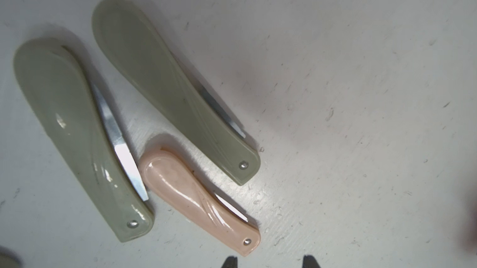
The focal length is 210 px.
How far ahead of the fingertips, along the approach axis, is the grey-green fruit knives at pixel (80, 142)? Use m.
roughly 0.024 m

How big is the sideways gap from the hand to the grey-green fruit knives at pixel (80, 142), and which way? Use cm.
left 8.0 cm

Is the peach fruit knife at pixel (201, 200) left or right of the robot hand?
left

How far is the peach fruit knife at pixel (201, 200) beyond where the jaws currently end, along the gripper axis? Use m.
roughly 0.037 m

